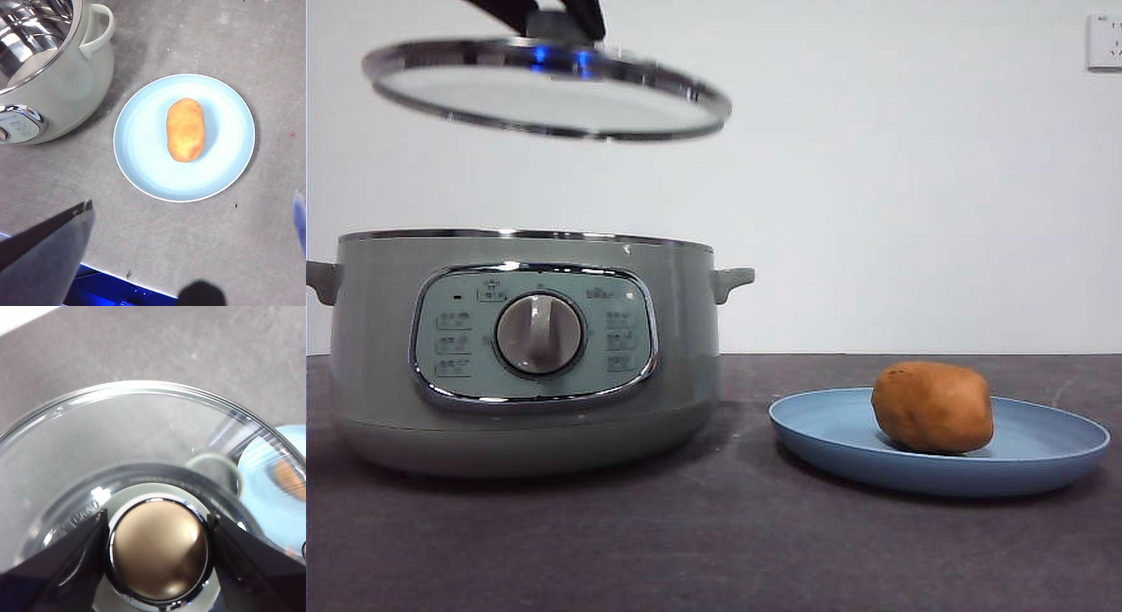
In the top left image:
Estimate how far the potato seen at (x=185, y=129) sits to the left or right of the gripper tips. -> Left 0.013 m.
Ignoring left-right and up-down, how far ahead of the fingers along the gripper's pointing direction is the potato seen at (x=185, y=129)? -> ~0.238 m.
